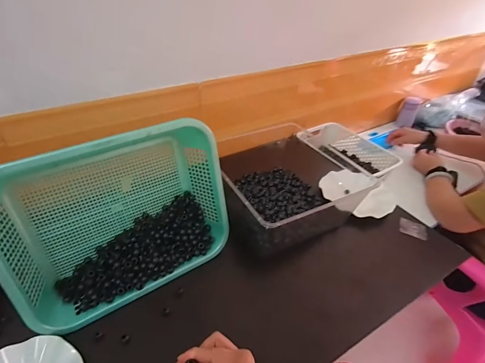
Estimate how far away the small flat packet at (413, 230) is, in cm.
65.8
